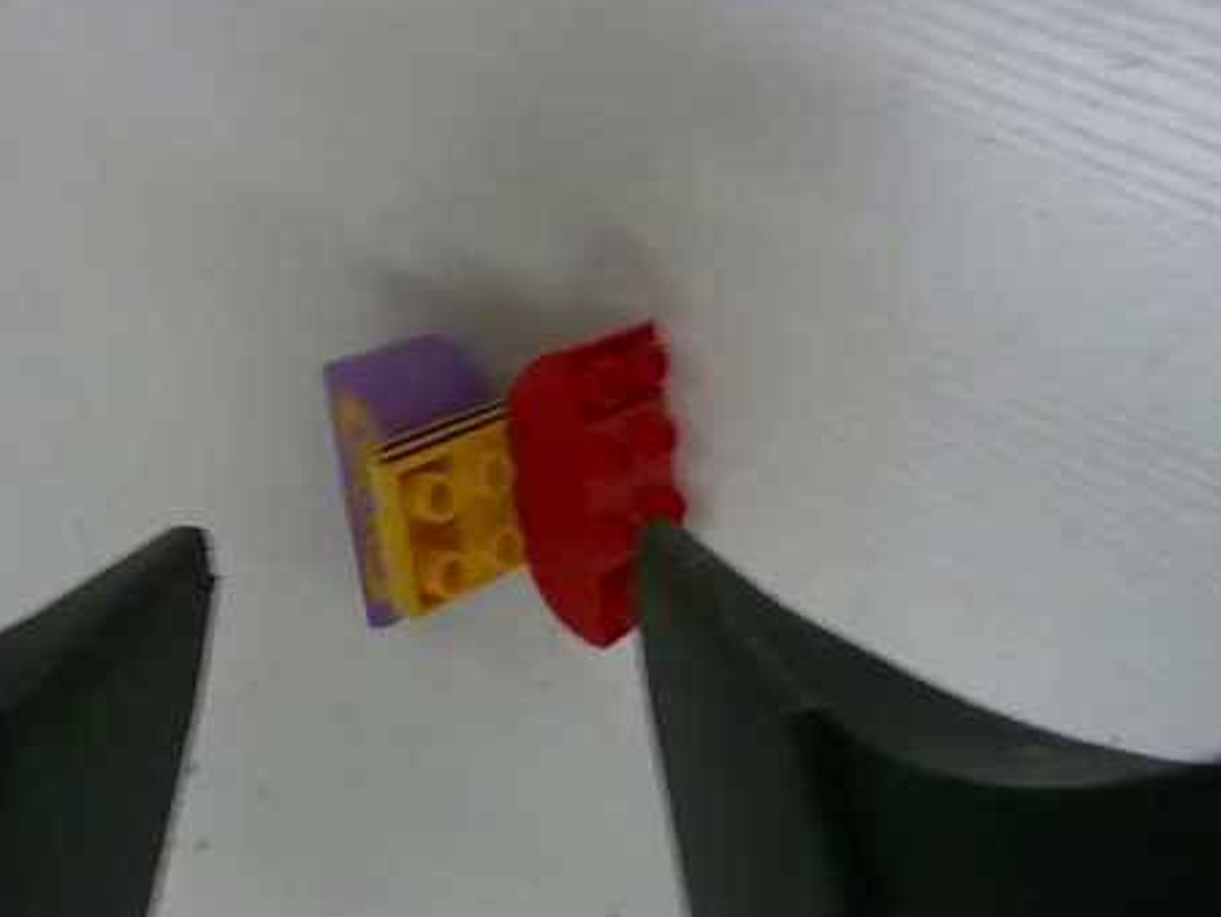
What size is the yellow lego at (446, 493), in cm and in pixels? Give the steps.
Real span ≈ 3.4 cm
Edge pixels: (435, 427), (464, 593)
Span in the image = √((464 - 435)² + (593 - 427)²) = 169 px
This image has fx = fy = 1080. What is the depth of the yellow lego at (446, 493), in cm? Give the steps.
Depth = focal length · real span / span in the image = 1080 · 3.4 / 169 = 21.7 cm
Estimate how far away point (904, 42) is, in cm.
20.9
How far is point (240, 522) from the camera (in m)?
0.292
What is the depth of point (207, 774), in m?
0.320
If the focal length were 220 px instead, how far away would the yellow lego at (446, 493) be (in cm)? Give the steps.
Depth = focal length · real span / span in the image = 220 · 3.4 / 169 = 4.4 cm
